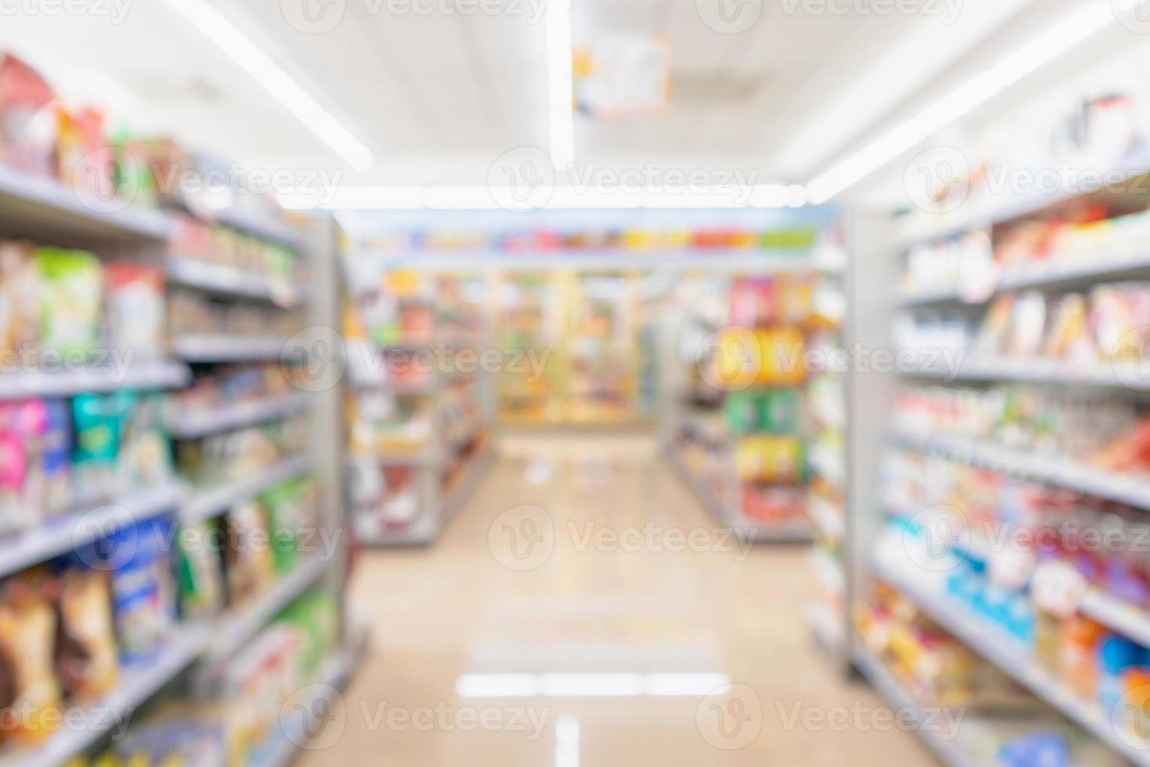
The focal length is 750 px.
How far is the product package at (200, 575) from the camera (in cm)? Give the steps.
Endpoints: (194, 520), (203, 618)
True size ≈ 29.6 cm
Size in pixels = √((203 - 194)² + (618 - 520)²) = 98 px
Depth = focal length × true size / size in pixels = 750 × 29.6 / 98 = 226.5 cm
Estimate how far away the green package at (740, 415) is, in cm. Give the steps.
Endpoints: (740, 390), (740, 434)
True size ≈ 32.9 cm
Size in pixels = 434 - 390 = 44 px
Depth = focal length × true size / size in pixels = 750 × 32.9 / 44 = 560.8 cm
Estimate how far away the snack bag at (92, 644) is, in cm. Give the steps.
Endpoints: (85, 568), (89, 703)
True size ≈ 30.9 cm
Size in pixels = √((89 - 85)² + (703 - 568)²) = 135 px
Depth = focal length × true size / size in pixels = 750 × 30.9 / 135 = 171.7 cm
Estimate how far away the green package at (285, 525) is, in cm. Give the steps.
Endpoints: (278, 483), (293, 565)
True size ≈ 32.6 cm
Size in pixels = √((293 - 278)² + (565 - 483)²) = 83 px
Depth = focal length × true size / size in pixels = 750 × 32.6 / 83 = 294.6 cm
